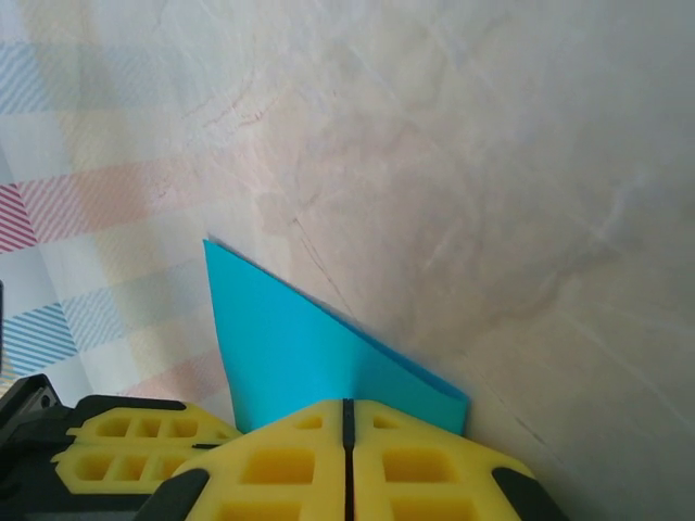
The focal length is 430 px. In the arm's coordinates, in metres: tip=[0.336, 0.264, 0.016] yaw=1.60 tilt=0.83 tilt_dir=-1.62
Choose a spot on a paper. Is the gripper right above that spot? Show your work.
Paper: at (292, 358)
Where the gripper would land: (366, 410)
Gap right in the picture ≈ -0.026 m
Gap up in the picture ≈ 0.002 m
Picture right, in the arm's axes = (cos(yaw), sin(yaw)) = (cos(1.60), sin(1.60)) = (-0.029, 1.000)
Picture up, in the arm's axes = (-sin(yaw), cos(yaw)) = (-1.000, -0.029)
Move = gap right × picture right + gap up × picture up = -0.026 × (-0.029, 1.000) + 0.002 × (-1.000, -0.029) = (-0.001, -0.026) m
Target = tip + move = (0.336, 0.264) + (-0.001, -0.026) = (0.335, 0.238) m
Distance to move = √((-0.001)² + (-0.026)²) = 0.026 m
Lined up (within 0.02 m)? 0.026 ≥ 0.02, so no
